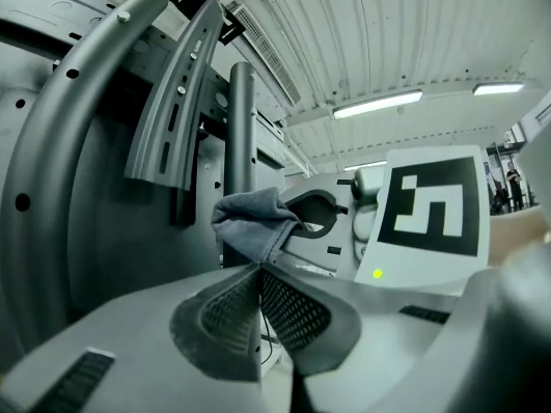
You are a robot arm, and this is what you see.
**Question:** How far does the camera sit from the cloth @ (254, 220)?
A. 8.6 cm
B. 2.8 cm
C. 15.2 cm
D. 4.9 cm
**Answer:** C

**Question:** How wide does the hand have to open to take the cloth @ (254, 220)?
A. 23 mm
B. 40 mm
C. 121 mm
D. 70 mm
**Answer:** D

